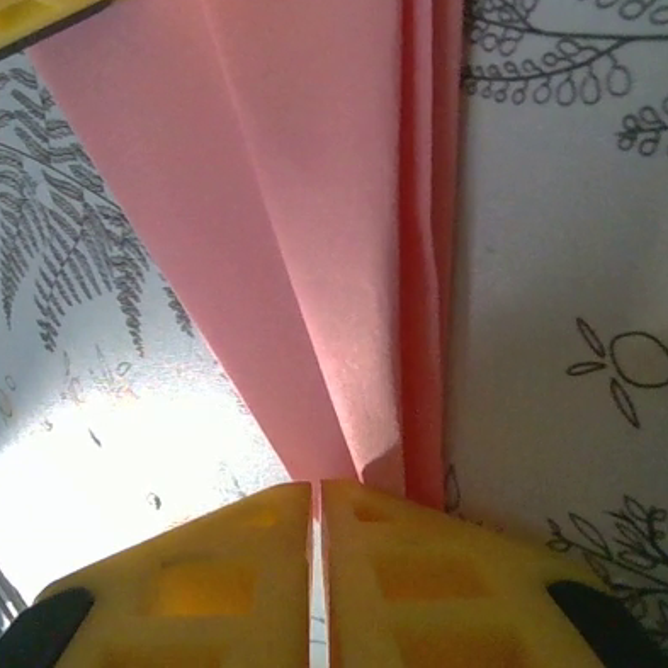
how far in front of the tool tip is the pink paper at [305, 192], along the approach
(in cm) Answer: 1.1
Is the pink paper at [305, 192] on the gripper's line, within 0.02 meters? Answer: No.
